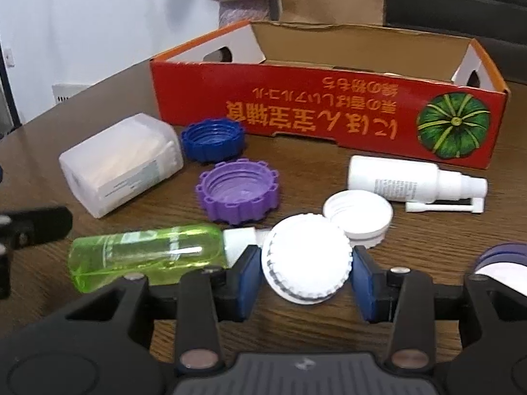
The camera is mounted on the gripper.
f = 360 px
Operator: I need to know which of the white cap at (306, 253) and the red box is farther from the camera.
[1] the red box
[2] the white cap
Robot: 1
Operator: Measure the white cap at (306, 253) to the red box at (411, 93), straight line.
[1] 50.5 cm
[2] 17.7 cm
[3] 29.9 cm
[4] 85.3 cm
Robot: 2
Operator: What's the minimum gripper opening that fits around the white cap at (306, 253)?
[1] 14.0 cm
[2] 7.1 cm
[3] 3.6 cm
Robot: 3
